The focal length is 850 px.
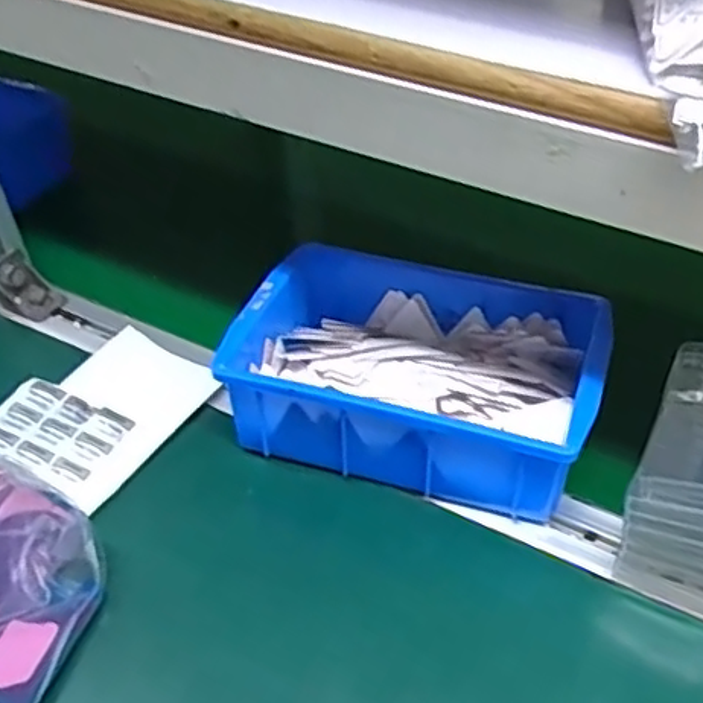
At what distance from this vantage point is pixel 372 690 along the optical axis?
1.250ft

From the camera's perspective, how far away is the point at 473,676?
0.383 meters

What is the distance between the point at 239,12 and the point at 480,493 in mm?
256

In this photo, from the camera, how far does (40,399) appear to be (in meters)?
0.514

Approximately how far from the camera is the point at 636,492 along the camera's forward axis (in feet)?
1.271

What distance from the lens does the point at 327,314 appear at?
54.2 cm

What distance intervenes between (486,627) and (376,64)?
0.263 metres

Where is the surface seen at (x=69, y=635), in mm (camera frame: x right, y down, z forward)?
(-131, 133, 398)

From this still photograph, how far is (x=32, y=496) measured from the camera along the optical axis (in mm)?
408

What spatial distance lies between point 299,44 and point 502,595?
276 mm

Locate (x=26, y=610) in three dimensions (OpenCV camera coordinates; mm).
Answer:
(-146, 117, 386)

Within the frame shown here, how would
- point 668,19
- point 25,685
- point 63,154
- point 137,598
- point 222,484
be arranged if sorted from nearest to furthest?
1. point 668,19
2. point 25,685
3. point 137,598
4. point 222,484
5. point 63,154

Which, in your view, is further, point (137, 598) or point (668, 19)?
point (137, 598)

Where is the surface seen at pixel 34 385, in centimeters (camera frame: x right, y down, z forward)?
(-19.0, 2.1, 52.4)

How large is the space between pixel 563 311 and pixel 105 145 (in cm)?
44.7

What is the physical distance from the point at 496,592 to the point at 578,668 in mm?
55

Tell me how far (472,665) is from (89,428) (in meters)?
0.257

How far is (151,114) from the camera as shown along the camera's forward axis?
768mm

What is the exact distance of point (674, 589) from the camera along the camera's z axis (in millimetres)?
406

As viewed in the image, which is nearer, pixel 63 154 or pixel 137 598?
pixel 137 598

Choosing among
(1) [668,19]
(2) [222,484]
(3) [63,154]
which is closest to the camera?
(1) [668,19]

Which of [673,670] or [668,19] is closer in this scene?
[668,19]

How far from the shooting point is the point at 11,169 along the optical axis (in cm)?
58.5
